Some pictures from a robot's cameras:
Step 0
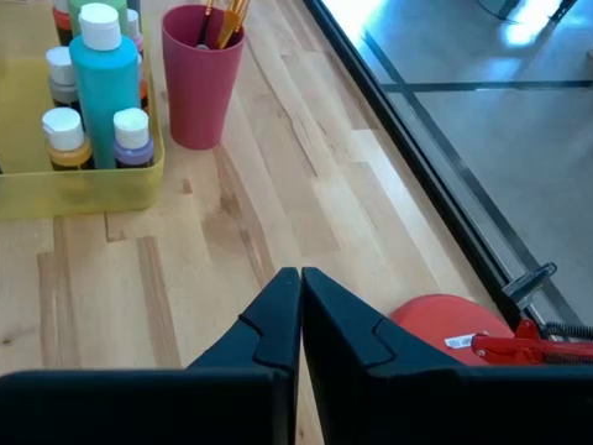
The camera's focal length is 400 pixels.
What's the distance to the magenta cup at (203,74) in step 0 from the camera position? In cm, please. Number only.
35.8
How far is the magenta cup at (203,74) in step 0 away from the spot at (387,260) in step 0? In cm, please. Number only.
25.5
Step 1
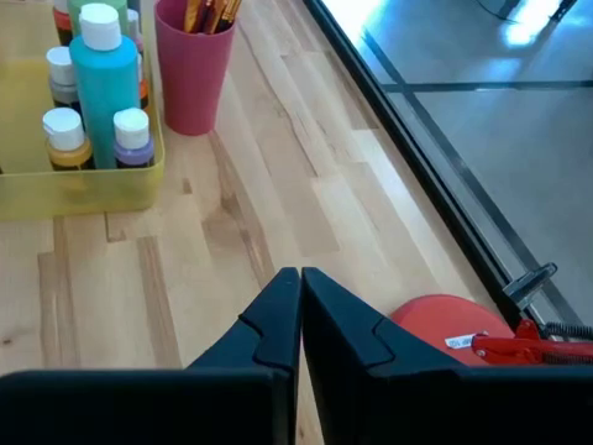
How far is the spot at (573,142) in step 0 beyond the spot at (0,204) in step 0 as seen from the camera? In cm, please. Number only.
195.9
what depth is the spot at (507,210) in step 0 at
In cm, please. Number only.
182.6
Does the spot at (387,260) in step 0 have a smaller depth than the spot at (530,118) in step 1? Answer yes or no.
yes
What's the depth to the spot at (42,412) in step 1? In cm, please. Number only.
3.3
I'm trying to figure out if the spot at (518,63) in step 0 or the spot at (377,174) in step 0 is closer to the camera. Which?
spot at (377,174) in step 0
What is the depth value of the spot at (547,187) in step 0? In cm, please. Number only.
200.1
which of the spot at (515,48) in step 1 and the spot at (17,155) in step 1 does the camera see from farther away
spot at (515,48) in step 1
